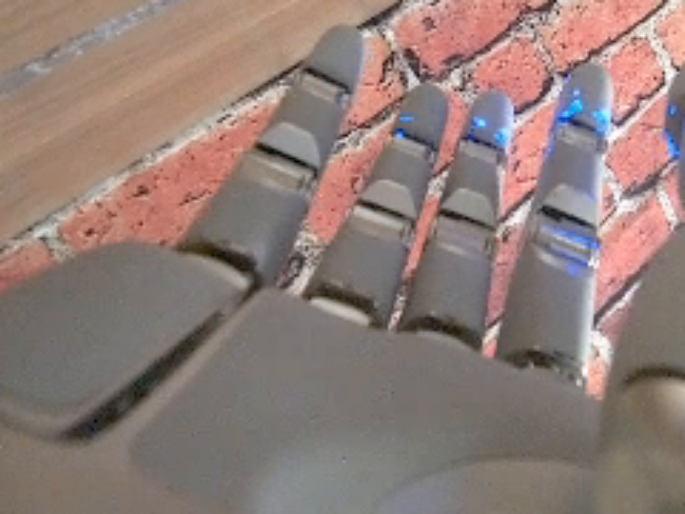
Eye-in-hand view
nearer the camera, pixel (92, 21) or pixel (226, 109) = pixel (92, 21)
pixel (549, 32)/pixel (49, 18) farther from lens = pixel (549, 32)
nearest pick (pixel (649, 164), pixel (221, 161)) = pixel (221, 161)
pixel (84, 38) observed depth (millimetres) = 261
